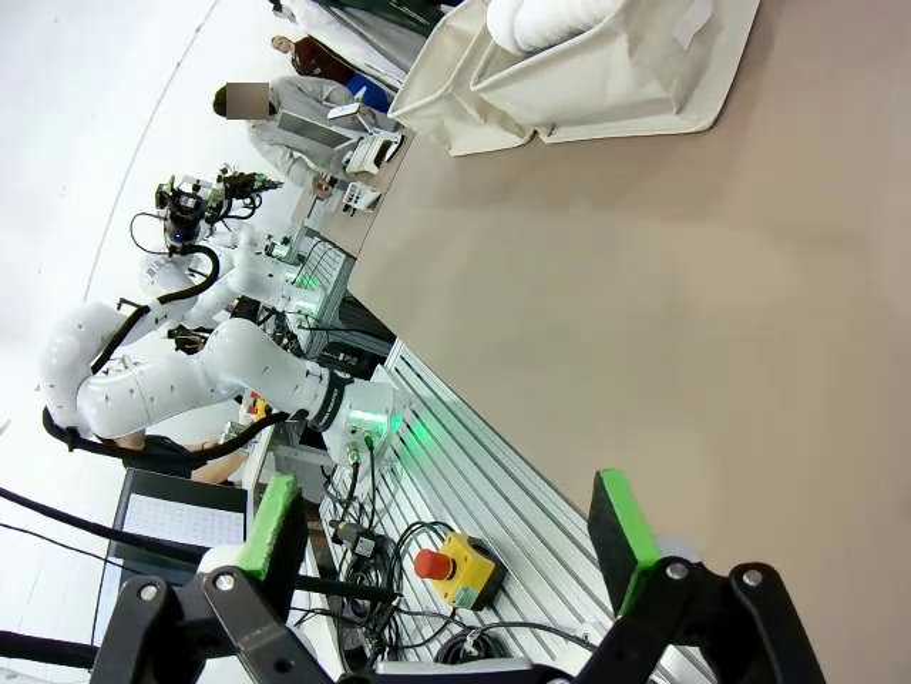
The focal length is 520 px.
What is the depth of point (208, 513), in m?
1.148
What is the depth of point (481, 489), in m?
0.720
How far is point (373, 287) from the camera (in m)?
0.964
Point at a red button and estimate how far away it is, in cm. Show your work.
Pixel: (432, 566)
Opposite edges: (414, 565), (454, 565)
Size in pixels = 454 - 414 = 40 px
Real size ≈ 5.0 cm
Depth = focal length * real size / size in pixels = 520 * 5.0 / 40 = 65.0 cm
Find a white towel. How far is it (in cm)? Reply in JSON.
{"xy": [523, 27], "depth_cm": 45.6}
